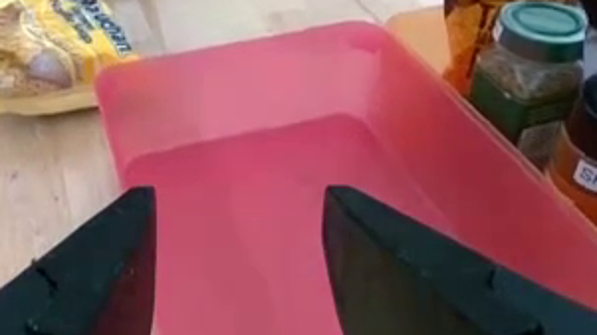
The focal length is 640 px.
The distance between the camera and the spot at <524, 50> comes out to 34.3 cm.
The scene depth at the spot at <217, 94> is 40.8 cm.
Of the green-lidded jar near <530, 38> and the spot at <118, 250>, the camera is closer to the spot at <118, 250>.
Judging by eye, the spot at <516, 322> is 6.9 cm from the camera.
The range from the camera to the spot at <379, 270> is 8.8 cm.
